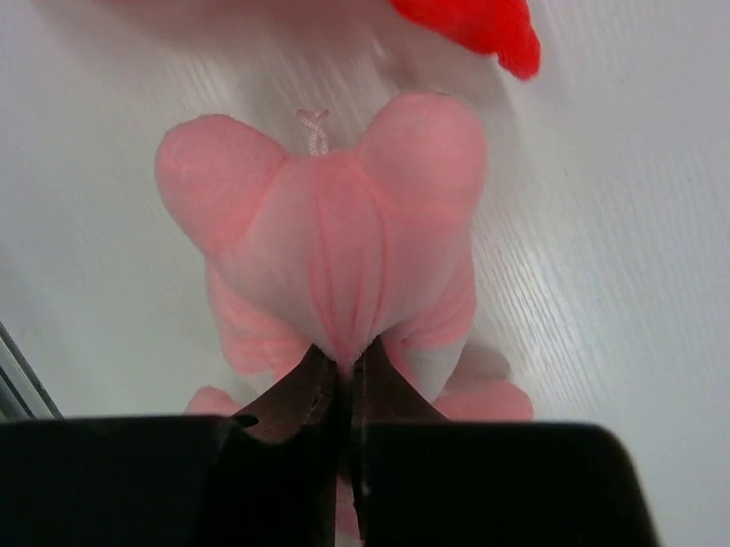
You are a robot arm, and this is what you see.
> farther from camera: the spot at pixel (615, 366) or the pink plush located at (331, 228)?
the spot at pixel (615, 366)
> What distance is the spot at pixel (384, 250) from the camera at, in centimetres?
11.6 cm
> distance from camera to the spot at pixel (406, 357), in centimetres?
13.5 cm
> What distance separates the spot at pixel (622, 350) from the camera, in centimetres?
18.4 cm
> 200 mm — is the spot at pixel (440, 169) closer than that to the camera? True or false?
true
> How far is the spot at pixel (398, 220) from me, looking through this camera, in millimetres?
118 mm
